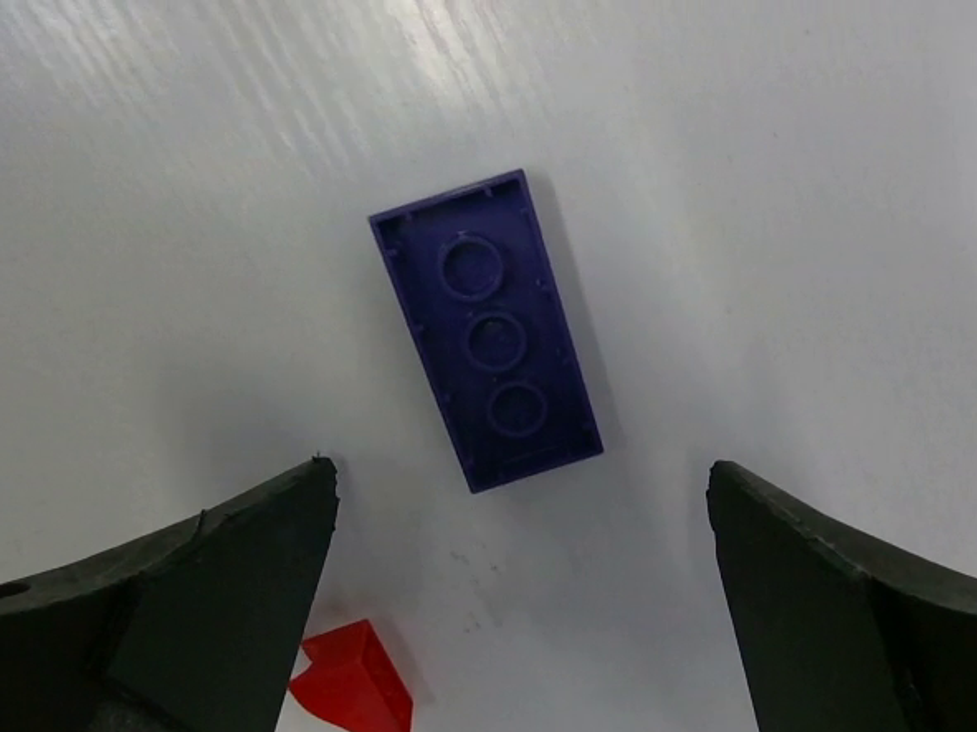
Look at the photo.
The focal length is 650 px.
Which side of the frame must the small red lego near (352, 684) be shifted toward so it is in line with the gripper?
right

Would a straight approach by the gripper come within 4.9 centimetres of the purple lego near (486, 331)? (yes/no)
yes

